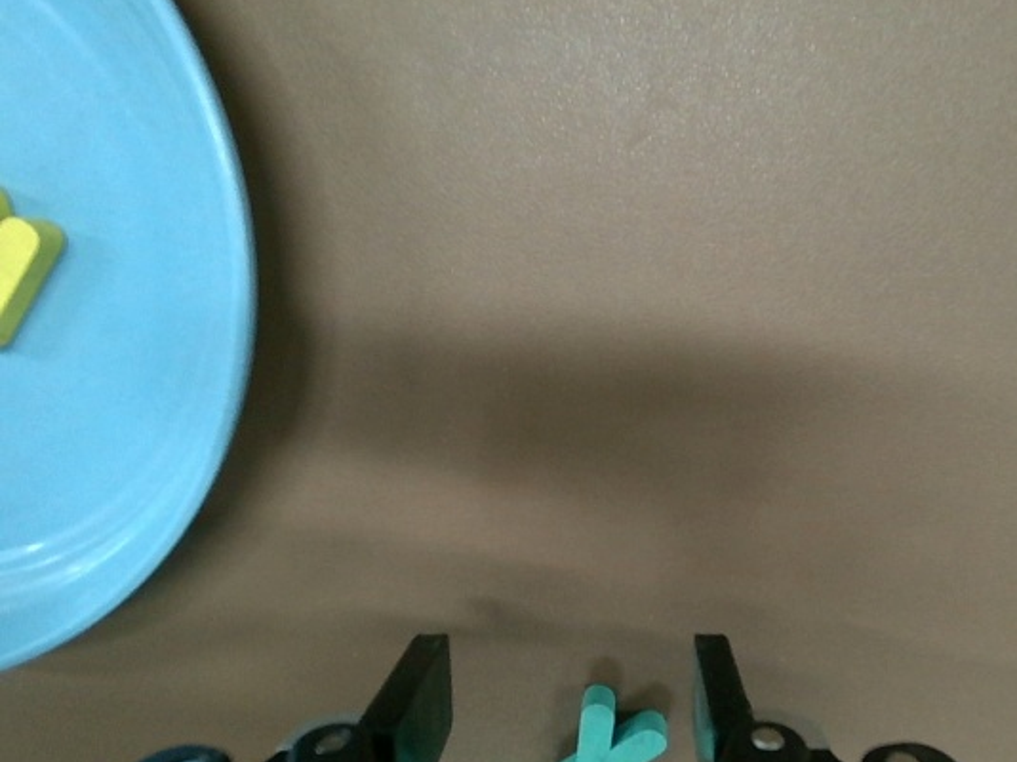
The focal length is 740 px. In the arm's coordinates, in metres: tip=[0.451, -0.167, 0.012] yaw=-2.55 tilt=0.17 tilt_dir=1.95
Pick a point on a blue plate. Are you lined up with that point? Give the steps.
Blue plate: at (115, 406)
Going straight down, the gripper lands at: (577, 617)
Offset right in the picture ≈ -0.103 m
Offset up in the picture ≈ 0.058 m
Picture right, in the arm's axes = (cos(yaw), sin(yaw)) = (cos(-2.55), sin(-2.55)) = (-0.830, -0.558)
Picture up, in the arm's axes = (-sin(yaw), cos(yaw)) = (0.558, -0.830)
Move = offset right * picture right + offset up * picture up = -0.103 * (-0.830, -0.558) + 0.058 * (0.558, -0.830) = (0.118, 0.009) m
Target = tip + move = (0.451, -0.167) + (0.118, 0.009) = (0.569, -0.158) m
Distance to move = sqrt(0.118^2 + 0.009^2) = 0.118 m
Lined up (within 0.02 m)? 0.118 >= 0.02, so no
